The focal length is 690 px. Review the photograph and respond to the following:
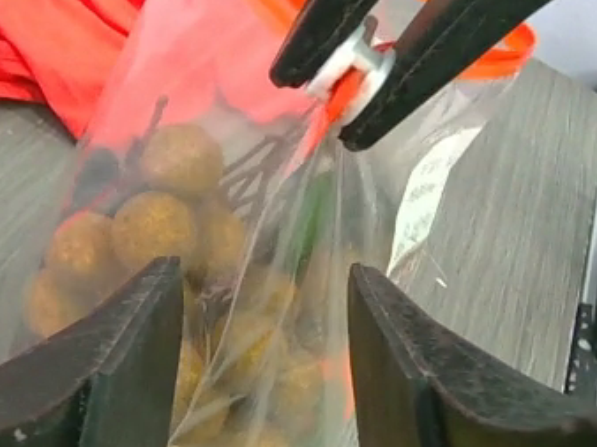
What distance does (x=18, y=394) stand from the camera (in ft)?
0.251

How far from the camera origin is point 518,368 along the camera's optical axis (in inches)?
17.48

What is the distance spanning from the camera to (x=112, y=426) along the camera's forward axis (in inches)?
3.32

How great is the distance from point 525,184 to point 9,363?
0.531 metres

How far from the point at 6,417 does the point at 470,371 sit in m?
0.054

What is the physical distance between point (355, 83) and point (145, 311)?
50mm

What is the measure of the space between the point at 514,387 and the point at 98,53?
1.452 ft

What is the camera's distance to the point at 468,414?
68 millimetres

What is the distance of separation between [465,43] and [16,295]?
31.1 cm

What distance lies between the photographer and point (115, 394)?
0.086 m

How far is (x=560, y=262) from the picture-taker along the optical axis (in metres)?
0.523

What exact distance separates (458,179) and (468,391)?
0.475 meters

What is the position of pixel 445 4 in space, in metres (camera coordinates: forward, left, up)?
(0.104, -0.022, 0.033)

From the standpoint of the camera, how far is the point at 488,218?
1.722ft

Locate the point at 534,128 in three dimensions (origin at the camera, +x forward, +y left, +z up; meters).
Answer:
(0.628, -0.212, 0.086)

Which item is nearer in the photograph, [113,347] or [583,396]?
[113,347]

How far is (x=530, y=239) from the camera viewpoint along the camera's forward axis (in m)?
0.527

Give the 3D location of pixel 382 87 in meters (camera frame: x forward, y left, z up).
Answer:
(0.112, -0.014, 0.022)

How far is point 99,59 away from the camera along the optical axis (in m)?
0.466
